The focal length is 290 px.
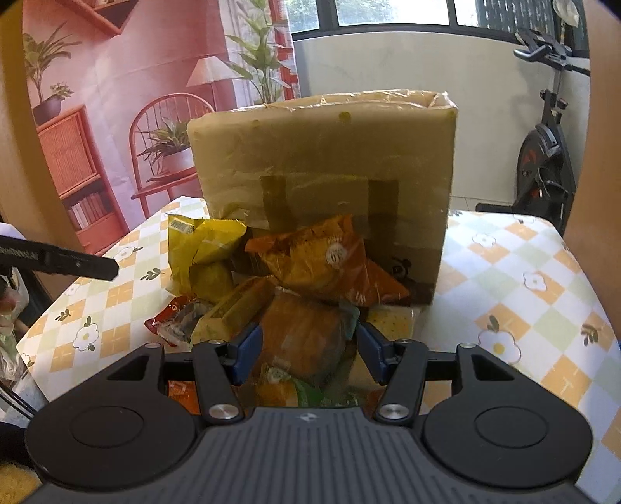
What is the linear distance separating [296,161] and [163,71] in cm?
105.2

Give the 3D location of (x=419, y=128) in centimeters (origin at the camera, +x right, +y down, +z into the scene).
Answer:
(9.0, -10.6, 20.7)

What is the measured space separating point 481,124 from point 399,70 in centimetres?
54.4

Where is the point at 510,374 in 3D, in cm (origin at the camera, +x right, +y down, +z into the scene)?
(5.7, 3.3, 6.3)

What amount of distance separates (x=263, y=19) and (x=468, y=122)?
1.209 metres

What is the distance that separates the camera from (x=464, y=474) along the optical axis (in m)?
0.034

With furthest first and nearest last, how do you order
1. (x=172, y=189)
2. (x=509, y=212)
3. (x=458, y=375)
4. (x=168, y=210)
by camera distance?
(x=509, y=212)
(x=172, y=189)
(x=168, y=210)
(x=458, y=375)

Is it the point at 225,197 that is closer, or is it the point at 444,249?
the point at 225,197

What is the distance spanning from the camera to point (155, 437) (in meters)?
0.043

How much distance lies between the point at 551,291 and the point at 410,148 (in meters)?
0.288

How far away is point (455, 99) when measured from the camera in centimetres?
125.9

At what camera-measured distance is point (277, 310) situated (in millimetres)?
283

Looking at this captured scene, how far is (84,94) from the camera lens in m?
0.687

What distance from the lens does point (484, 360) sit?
0.241 feet

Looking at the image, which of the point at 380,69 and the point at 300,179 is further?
the point at 380,69

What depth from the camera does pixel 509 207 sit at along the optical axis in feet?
4.315

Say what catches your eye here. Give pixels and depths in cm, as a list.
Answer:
- yellow chip bag (202, 248): 33.4 cm
- plastic-wrapped cardboard box (322, 163): 25.7 cm
- yellow bar (237, 306): 30.1 cm
- brown-orange packet (307, 341): 24.7 cm
- orange bag (322, 264): 23.6 cm
- pink printed backdrop (117, 97): 78.7 cm

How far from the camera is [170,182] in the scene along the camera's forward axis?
109.5 centimetres
